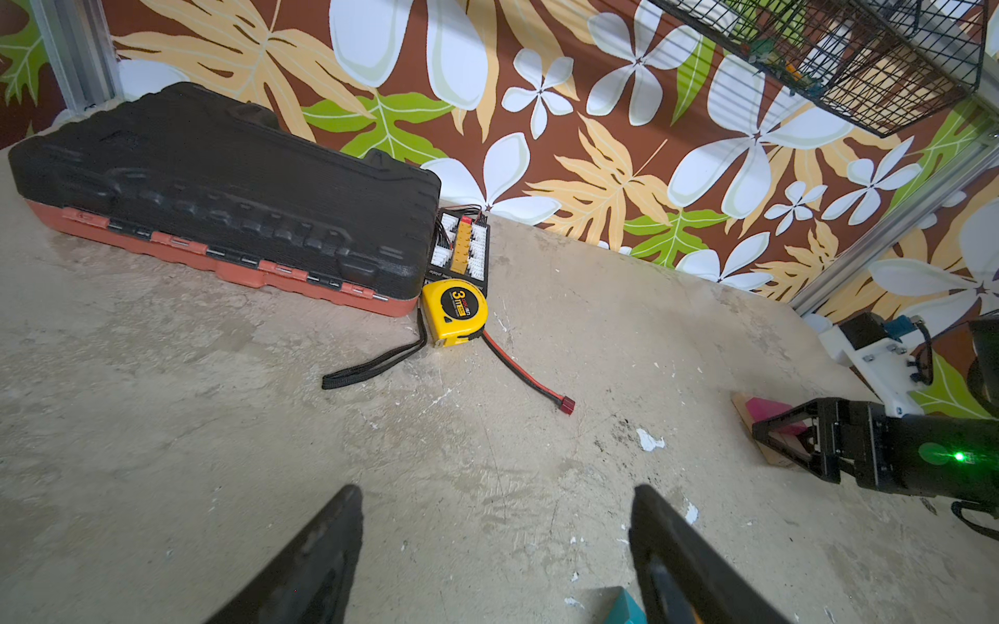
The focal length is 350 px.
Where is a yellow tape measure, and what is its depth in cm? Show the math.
Location: (452, 302)
Edges: (447, 279), (463, 343)
Apparent size = sqrt((463 - 447)^2 + (343 - 279)^2) = 66 px
True size ≈ 5.9 cm
Distance from the camera = focal length * true size / apparent size = 350 * 5.9 / 66 = 31.3 cm
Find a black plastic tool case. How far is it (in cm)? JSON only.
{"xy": [178, 178], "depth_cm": 24.9}
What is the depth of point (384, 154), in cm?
39.0
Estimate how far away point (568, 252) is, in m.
0.53
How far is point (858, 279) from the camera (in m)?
0.70
